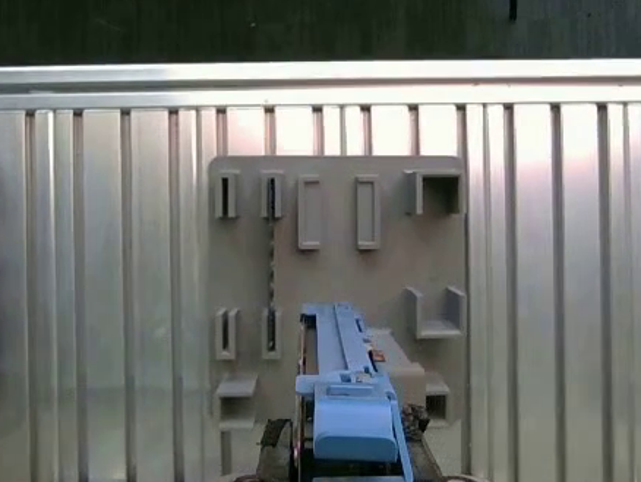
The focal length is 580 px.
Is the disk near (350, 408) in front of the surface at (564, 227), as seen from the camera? yes
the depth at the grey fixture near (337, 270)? Approximately 471 millimetres.
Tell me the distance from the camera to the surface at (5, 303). 471 millimetres from the camera.
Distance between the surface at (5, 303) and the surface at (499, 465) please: Around 430 millimetres.
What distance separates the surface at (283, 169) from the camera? 464 millimetres from the camera.
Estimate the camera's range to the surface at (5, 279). Approximately 470 millimetres.
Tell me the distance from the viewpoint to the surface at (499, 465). It's roughly 497 millimetres from the lens.
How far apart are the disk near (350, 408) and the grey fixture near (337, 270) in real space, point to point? Somewhere around 336 millimetres.
